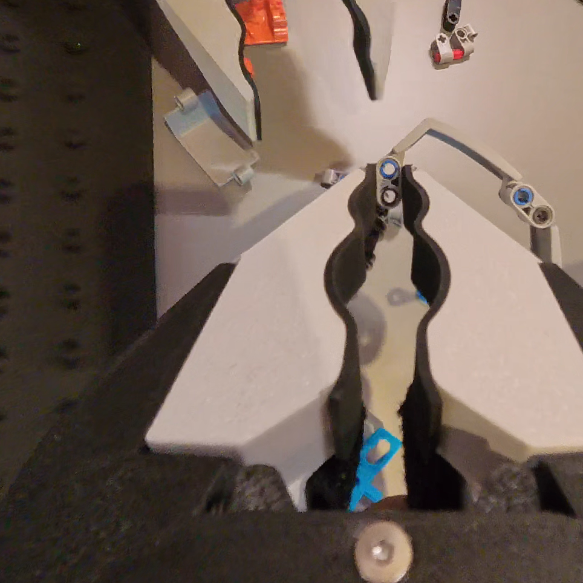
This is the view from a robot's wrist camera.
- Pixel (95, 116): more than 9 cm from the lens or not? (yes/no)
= yes
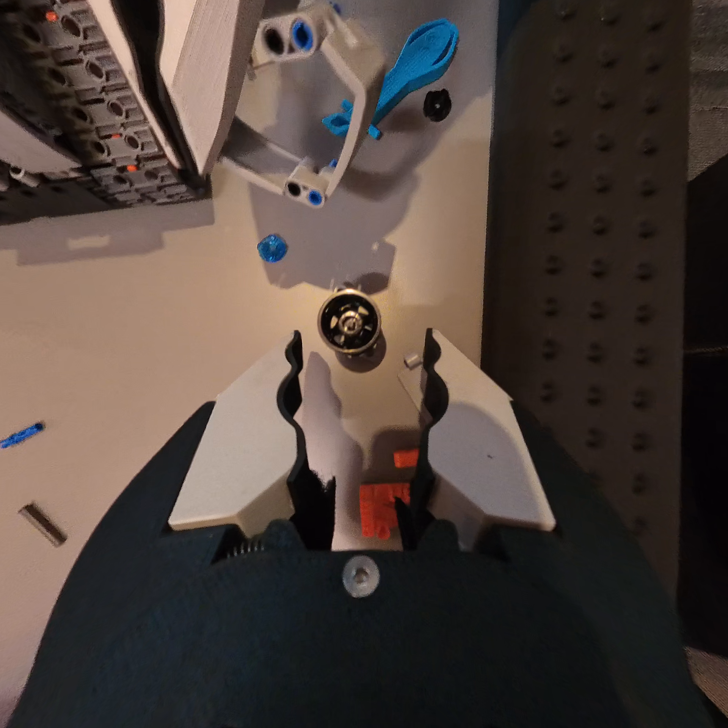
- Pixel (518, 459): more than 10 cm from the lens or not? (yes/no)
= no
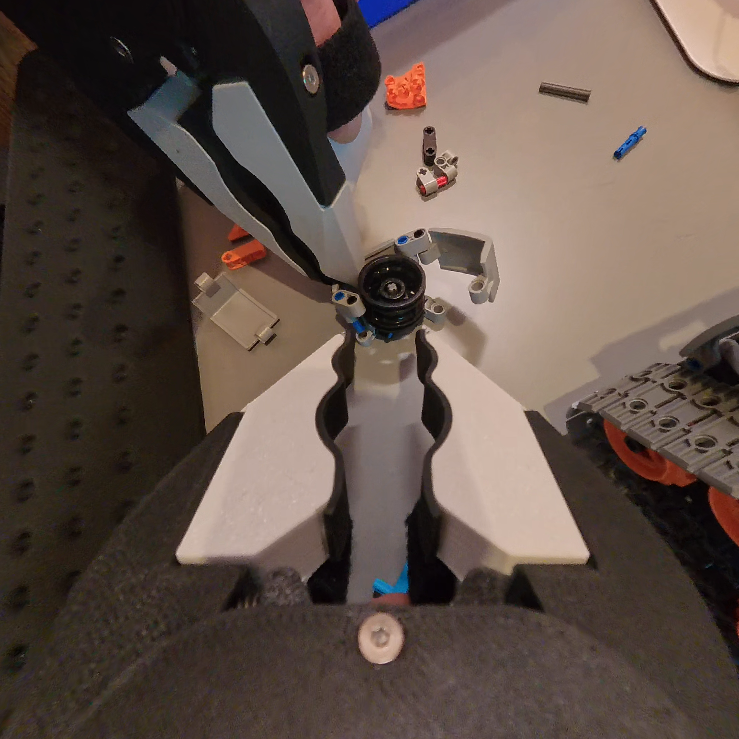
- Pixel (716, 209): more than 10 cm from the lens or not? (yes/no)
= yes
